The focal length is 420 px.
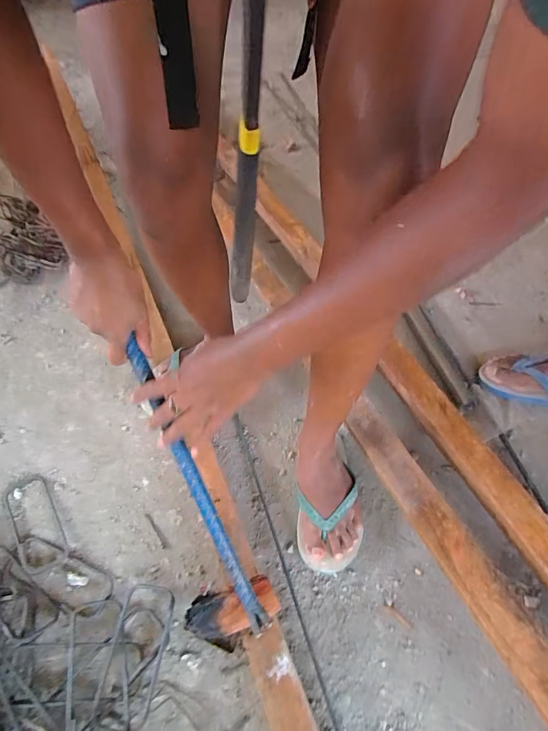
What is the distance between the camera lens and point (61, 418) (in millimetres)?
866

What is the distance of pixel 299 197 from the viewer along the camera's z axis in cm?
158.3

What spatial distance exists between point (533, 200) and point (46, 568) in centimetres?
79.6

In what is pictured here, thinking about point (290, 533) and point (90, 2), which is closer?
point (90, 2)

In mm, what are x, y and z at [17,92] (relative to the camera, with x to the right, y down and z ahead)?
(-207, -209, 359)

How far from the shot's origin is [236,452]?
2.703ft

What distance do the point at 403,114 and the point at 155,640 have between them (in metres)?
0.71

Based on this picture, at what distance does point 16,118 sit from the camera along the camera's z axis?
1.198 ft

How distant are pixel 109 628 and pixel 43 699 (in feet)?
0.43

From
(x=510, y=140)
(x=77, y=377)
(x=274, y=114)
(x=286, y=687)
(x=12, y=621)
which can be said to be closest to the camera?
(x=510, y=140)

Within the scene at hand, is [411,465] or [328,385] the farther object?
[411,465]

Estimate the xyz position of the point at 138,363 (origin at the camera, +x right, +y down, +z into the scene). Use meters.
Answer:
(-0.178, 0.006, 0.536)

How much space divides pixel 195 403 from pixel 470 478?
0.49 meters

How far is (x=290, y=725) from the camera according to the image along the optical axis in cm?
47.4

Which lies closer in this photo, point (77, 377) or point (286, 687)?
point (286, 687)

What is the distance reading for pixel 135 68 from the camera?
0.44 m

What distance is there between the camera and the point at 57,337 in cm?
105.2

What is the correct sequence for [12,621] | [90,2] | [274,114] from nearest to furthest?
[90,2] → [12,621] → [274,114]

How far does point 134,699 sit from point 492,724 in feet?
1.64

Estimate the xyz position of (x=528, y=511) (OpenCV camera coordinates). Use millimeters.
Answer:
(386, 236, 660)

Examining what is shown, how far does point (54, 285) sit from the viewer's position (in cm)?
120.3

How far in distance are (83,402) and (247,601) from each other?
58.8 cm

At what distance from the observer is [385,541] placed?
2.304 ft
